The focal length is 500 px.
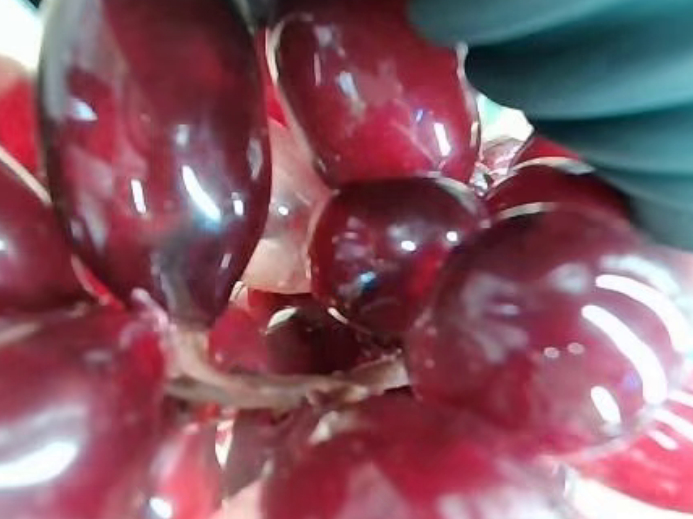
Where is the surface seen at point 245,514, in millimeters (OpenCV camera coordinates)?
(-12, 31, 58)

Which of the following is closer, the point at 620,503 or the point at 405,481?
the point at 405,481

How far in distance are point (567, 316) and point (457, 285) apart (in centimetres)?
1.2

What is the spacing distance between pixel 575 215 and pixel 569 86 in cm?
1.4

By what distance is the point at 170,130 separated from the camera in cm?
5.3

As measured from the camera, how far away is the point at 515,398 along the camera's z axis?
0.055 metres

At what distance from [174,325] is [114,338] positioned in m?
0.011

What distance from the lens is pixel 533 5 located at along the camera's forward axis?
45 mm

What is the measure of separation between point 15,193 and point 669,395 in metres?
0.074

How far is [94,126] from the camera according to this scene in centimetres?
5.4

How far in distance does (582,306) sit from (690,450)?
0.121 feet

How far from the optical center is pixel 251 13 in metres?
0.066

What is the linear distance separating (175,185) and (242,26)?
0.066 ft

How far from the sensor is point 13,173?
0.055 m

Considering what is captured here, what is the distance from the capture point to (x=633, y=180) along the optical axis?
0.181ft

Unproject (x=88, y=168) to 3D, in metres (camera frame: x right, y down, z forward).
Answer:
(-0.027, -0.009, 0.055)

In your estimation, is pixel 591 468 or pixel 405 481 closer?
pixel 405 481

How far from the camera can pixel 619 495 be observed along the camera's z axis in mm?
74

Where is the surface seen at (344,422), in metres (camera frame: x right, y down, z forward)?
(0.000, 0.019, 0.057)

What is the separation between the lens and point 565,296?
5.2cm
